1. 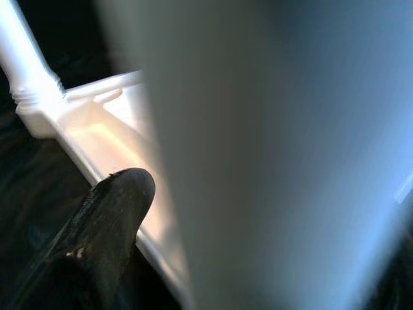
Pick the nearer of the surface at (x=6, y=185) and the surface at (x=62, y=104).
The surface at (x=6, y=185).
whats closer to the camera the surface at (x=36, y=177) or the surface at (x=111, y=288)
The surface at (x=111, y=288).
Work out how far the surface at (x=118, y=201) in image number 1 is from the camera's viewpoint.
Approximately 70mm.
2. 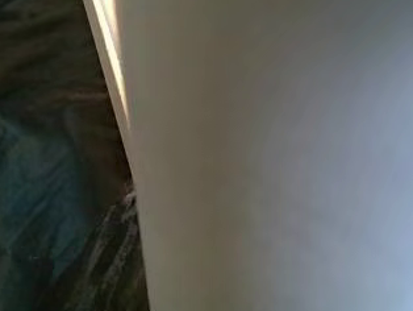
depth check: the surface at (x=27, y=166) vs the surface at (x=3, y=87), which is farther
The surface at (x=3, y=87).
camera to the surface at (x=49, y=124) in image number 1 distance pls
Approximately 271mm.
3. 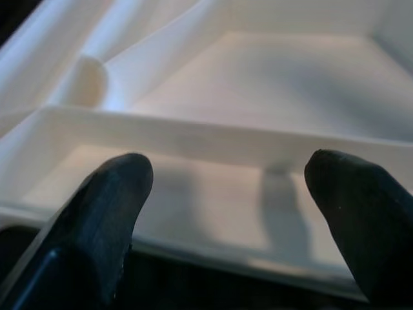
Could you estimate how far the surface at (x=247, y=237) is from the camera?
Approximately 116mm.
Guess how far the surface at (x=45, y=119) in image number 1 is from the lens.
Approximately 272mm.
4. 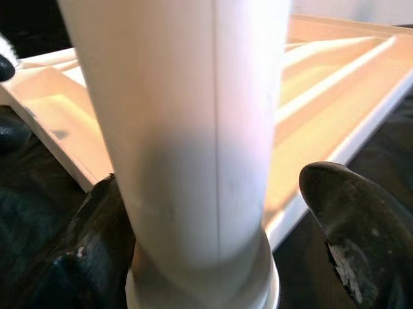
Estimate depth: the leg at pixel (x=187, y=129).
Approximately 50mm.
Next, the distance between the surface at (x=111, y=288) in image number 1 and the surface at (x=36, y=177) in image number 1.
Approximately 206mm.
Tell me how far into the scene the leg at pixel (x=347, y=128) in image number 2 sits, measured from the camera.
Approximately 35mm.
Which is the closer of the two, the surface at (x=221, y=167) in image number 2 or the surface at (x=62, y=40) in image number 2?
The surface at (x=221, y=167) in image number 2.
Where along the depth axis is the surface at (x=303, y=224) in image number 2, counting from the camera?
Approximately 41mm.
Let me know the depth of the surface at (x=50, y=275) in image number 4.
Approximately 52mm.
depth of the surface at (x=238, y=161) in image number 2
Approximately 39mm.
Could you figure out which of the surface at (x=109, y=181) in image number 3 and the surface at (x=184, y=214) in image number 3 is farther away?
The surface at (x=184, y=214) in image number 3.
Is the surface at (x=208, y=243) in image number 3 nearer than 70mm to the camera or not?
No.
